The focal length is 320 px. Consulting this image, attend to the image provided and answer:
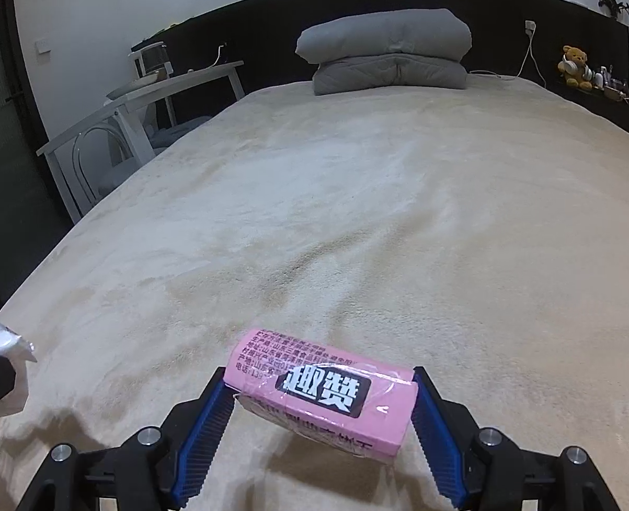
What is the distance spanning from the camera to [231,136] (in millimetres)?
785

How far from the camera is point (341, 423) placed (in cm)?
8.5

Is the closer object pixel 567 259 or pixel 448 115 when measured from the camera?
pixel 567 259

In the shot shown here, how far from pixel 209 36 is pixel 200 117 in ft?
1.657

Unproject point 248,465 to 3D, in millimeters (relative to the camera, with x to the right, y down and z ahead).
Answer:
(-38, 115, 147)

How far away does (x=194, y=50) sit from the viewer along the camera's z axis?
150.5cm

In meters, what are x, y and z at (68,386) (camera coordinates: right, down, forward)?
(-0.216, 0.105, 0.200)

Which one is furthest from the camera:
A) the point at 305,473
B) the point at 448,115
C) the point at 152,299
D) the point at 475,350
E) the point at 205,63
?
the point at 205,63

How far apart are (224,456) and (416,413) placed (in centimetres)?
12.2

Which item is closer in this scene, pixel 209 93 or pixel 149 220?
pixel 149 220

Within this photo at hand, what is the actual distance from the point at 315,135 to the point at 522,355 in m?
0.569

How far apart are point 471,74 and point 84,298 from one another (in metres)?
1.737

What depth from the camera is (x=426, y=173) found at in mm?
378

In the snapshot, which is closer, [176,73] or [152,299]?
[152,299]

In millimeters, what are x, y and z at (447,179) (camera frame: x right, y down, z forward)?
(160, -95, 359)

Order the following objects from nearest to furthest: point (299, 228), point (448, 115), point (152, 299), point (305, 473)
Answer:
point (305, 473) → point (152, 299) → point (299, 228) → point (448, 115)

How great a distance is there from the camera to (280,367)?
10.0 cm

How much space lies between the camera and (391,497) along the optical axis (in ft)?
0.395

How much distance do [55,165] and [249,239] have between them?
4.118 ft

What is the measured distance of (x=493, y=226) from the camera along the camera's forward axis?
10.67 inches

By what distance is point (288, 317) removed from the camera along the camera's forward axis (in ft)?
0.751

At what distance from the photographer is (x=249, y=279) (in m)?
0.264

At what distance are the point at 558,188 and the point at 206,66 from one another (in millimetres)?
1859
